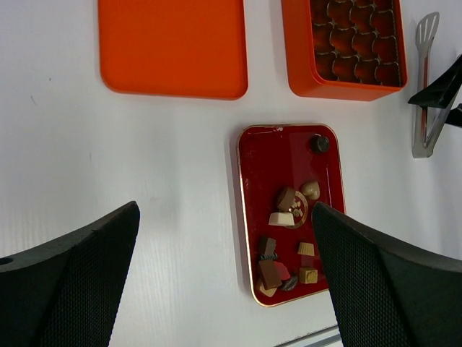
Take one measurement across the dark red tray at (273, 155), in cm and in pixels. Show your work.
Actual span ≈ 24.1 cm
Edge pixels: (285, 124), (302, 297)
Span in the image = sqrt((302 - 285)^2 + (297 - 124)^2) = 174 px
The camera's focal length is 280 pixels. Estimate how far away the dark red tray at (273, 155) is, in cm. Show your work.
Depth = focal length * actual span / span in the image = 280 * 24.1 / 174 = 38.8 cm
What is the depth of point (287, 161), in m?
0.410
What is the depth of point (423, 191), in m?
0.521
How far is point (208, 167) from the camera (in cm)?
36.7
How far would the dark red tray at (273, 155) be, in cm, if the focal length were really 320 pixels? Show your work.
Depth = focal length * actual span / span in the image = 320 * 24.1 / 174 = 44.3 cm
